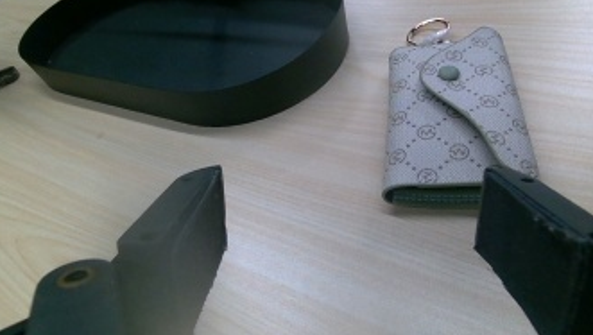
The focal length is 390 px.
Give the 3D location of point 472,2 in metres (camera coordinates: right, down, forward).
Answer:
(0.126, -0.118, 0.271)

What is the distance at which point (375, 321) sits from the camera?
0.503 ft

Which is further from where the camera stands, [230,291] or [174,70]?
[174,70]

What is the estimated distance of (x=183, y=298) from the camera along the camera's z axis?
0.074 metres

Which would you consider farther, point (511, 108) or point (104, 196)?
point (104, 196)

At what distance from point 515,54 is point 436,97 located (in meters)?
0.083

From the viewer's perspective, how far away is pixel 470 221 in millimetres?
169

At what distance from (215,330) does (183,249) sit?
0.109m

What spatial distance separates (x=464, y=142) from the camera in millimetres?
170

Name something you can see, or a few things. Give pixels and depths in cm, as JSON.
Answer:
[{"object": "grey key pouch", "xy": [457, 120], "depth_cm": 17.7}, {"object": "tray", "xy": [206, 101], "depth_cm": 23.6}]

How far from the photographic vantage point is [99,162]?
0.846ft

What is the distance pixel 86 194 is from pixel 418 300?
20.0 centimetres

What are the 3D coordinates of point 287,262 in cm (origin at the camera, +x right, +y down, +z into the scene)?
(-0.4, 4.4, 18.0)

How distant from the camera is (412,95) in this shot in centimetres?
19.6

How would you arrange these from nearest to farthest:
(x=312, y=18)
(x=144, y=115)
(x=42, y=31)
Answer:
(x=144, y=115)
(x=312, y=18)
(x=42, y=31)

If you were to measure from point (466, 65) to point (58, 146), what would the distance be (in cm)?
27.1

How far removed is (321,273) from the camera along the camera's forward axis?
17.2cm

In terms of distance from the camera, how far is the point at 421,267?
0.162m
